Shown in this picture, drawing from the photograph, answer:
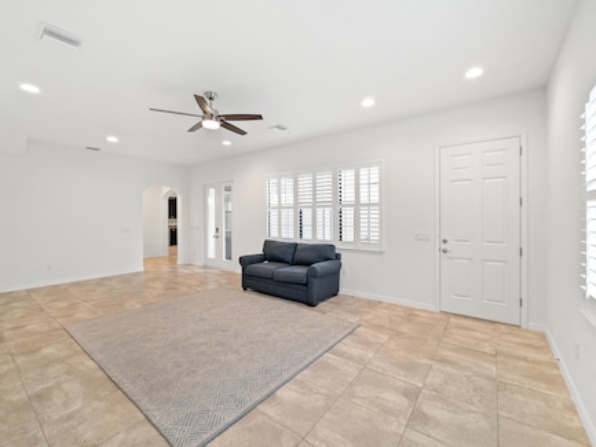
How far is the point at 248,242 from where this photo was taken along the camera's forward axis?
6.29 metres

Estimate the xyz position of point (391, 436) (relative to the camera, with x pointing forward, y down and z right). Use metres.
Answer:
(1.71, 1.28, 0.56)

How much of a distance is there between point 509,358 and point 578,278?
1040 millimetres

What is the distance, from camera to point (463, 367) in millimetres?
2459

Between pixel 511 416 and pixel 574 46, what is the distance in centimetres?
267

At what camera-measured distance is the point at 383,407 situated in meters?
1.96

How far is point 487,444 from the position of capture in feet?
5.43

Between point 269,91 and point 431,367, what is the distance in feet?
10.7

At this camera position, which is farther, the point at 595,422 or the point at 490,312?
the point at 490,312

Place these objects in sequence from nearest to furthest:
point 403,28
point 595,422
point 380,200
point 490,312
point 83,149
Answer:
point 595,422
point 403,28
point 490,312
point 380,200
point 83,149

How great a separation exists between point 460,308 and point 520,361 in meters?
1.12

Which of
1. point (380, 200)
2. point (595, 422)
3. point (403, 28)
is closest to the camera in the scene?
point (595, 422)

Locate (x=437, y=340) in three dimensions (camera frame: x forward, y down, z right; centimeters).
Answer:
(298, 123, 147)

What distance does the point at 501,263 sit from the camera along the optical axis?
3.42 metres

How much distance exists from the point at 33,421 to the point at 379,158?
4.49m

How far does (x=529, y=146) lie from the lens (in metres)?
3.21

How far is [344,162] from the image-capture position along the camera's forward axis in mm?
4694

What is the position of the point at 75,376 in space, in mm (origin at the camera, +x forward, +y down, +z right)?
(2367, 1266, -1858)

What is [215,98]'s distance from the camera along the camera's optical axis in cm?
334

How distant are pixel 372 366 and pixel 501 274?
216 centimetres

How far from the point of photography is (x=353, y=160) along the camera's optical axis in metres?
4.61

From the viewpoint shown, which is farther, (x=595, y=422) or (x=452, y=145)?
(x=452, y=145)
